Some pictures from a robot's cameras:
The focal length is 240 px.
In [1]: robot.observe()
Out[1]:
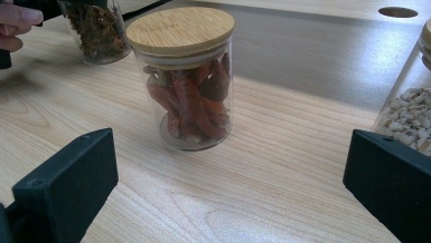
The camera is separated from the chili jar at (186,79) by 6.3 inches.
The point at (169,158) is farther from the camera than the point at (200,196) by 1.1 inches.
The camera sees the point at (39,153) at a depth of 7.6 inches.
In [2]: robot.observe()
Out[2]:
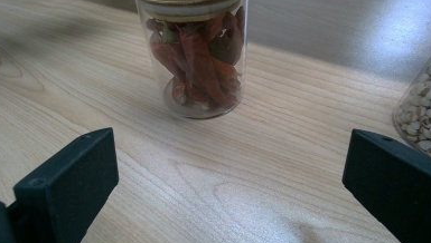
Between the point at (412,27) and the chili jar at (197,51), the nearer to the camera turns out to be the chili jar at (197,51).
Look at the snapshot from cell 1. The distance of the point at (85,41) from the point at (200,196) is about 10.6 inches.
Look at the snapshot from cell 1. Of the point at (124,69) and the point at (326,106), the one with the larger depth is the point at (124,69).
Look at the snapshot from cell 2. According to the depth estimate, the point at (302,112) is 7.2 inches from the camera.
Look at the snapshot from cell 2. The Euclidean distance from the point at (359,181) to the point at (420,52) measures 8.5 inches.
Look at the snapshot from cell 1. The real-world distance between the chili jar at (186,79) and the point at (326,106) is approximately 5.4 inches.
